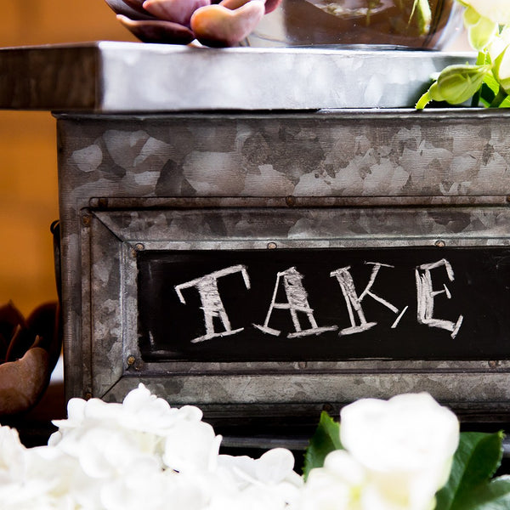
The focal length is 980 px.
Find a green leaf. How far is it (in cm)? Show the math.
Pixel: (322, 443)
Endpoints: (305, 478), (332, 418)
Apparent size = √((332 - 305)² + (478 - 418)²) = 66 px
Actual size ≈ 3.4 cm
Distance = focal length × actual size / apparent size = 980 × 3.4 / 66 = 50.5 cm
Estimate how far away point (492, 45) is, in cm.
74.4
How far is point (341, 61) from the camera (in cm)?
73.7
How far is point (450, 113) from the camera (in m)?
0.751
